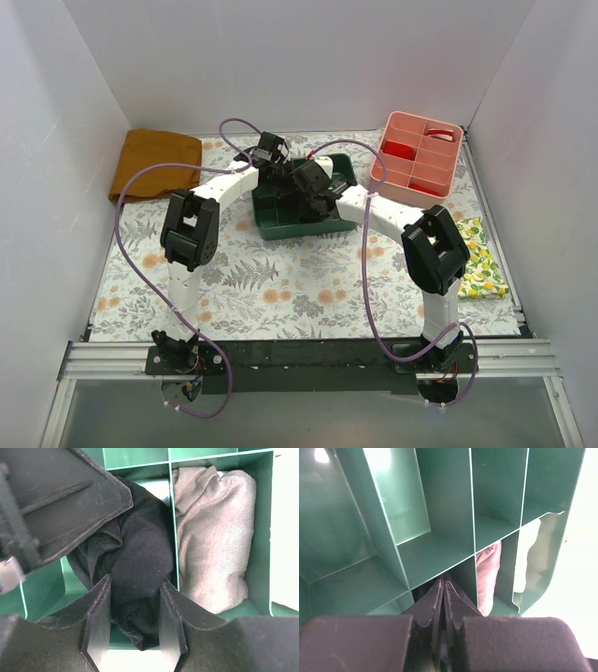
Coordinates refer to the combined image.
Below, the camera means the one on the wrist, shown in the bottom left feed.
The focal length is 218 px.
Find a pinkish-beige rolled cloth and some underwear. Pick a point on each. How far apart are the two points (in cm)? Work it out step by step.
Pinkish-beige rolled cloth: pixel (211, 533), depth ≈ 15.1 cm
Underwear: pixel (143, 554), depth ≈ 13.4 cm
Difference in the image plane ≈ 5.0 cm
Depth difference = 15.1 - 13.4 = 1.7 cm
Distance = √(difference in the image plane² + depth difference²) = √(5.0² + 1.7²) = 5.3 cm
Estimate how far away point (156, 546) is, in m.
0.14
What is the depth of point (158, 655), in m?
0.24
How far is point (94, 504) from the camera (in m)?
0.12
